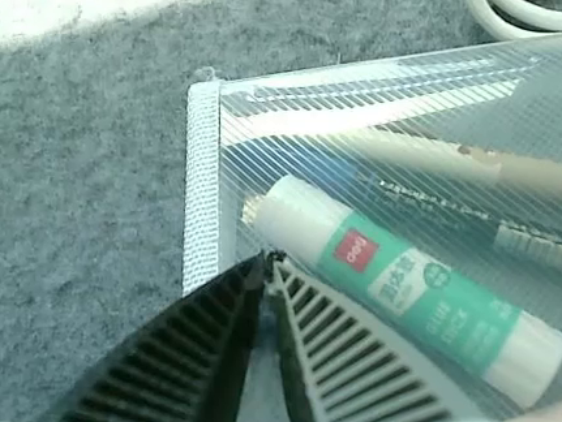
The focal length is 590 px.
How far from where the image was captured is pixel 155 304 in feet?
0.578

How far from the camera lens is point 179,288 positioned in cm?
17.6

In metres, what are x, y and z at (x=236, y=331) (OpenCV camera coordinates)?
(-0.009, 0.023, 0.116)

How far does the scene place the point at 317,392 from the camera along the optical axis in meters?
0.095

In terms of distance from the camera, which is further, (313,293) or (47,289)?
(47,289)

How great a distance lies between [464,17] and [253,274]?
0.399 feet

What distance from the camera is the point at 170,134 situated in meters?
0.196

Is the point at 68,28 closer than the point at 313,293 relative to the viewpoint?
No

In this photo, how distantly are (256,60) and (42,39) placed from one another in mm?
83

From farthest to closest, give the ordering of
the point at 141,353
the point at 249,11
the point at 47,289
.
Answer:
the point at 249,11
the point at 47,289
the point at 141,353

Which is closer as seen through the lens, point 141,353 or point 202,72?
point 141,353

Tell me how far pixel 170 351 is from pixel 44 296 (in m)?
0.093

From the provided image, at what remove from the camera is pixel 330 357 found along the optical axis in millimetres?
103

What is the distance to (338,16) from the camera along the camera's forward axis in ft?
0.664

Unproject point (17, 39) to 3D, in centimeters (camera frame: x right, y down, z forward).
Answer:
(-9.9, -6.5, 22.0)

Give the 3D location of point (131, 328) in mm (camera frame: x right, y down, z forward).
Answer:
(-44, 34, 175)

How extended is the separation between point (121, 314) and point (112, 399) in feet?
0.285

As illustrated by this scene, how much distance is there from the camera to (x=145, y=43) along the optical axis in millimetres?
211

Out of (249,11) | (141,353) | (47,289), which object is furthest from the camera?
(249,11)

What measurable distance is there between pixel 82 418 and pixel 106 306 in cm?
9.4

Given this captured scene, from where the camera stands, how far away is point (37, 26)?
0.221 meters

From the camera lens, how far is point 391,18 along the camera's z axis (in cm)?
19.9

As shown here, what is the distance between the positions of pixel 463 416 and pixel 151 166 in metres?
0.135
